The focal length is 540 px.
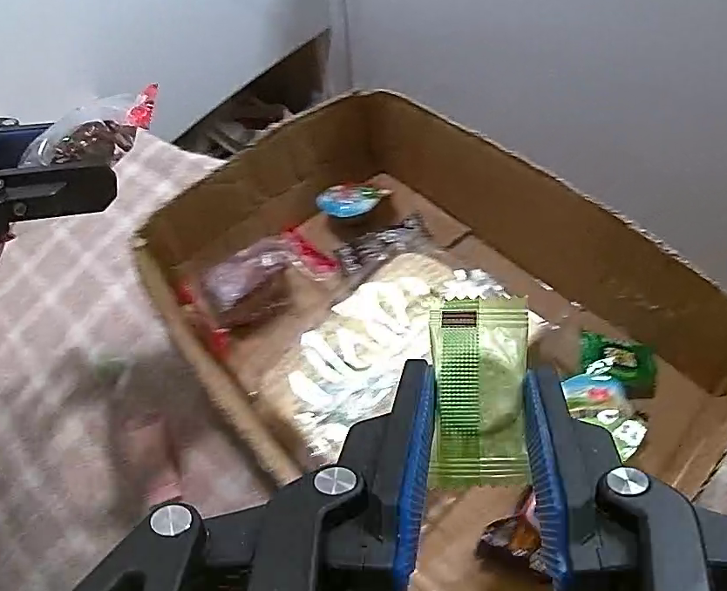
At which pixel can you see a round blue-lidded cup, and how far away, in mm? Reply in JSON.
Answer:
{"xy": [347, 202], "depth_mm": 291}

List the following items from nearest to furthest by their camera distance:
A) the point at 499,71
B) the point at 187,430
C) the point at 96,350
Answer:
the point at 187,430
the point at 96,350
the point at 499,71

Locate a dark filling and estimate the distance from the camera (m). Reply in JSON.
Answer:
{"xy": [247, 289], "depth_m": 0.255}

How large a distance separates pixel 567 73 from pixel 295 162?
0.44 m

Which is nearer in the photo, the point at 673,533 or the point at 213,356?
the point at 673,533

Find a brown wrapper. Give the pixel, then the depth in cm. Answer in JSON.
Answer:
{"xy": [514, 537], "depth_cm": 18.6}

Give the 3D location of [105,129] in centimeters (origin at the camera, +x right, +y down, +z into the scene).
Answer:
(-10.2, -6.0, 18.4)

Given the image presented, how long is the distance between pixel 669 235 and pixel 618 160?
0.14 meters

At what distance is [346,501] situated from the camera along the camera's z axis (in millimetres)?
77

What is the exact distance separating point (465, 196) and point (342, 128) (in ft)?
0.28

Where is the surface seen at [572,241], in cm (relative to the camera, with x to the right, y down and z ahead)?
(9.9, -2.5, 24.2)

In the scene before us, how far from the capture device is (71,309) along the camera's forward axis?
317mm

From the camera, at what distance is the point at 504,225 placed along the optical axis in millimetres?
274

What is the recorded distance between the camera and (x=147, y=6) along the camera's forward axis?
51.1cm

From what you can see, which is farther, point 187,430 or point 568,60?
point 568,60

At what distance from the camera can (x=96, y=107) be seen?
7.31 inches

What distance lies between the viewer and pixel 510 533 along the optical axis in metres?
0.19

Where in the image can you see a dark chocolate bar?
(382, 240)

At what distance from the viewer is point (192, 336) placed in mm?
226

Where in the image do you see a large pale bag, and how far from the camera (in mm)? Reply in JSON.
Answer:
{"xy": [356, 346], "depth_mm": 229}

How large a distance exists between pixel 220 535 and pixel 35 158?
0.584ft

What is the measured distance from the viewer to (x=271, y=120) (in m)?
0.84

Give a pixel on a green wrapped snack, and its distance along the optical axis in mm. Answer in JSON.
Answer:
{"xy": [477, 389], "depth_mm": 121}
